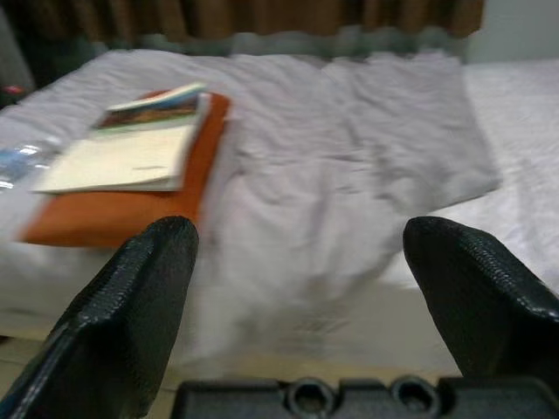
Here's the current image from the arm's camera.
the spot at 53,127 camera depth ... 86.1cm.
direct distance the spot at 504,248–the spot at 222,111 ... 74.5cm.
d_depth(the spot at 461,103, the spot at 504,248) ... 77.5cm.
the spot at 222,111 distance from viewpoint ... 76.8cm.
farther item, the spot at 446,224 vs the spot at 518,274 ... The spot at 446,224.
sensor-to-spot at 279,64 distance ... 115.2cm.
the spot at 279,64 ↔ the spot at 518,274 distance ... 118.6cm.
3D dist the spot at 446,224 to the spot at 461,103 ... 89.4cm.
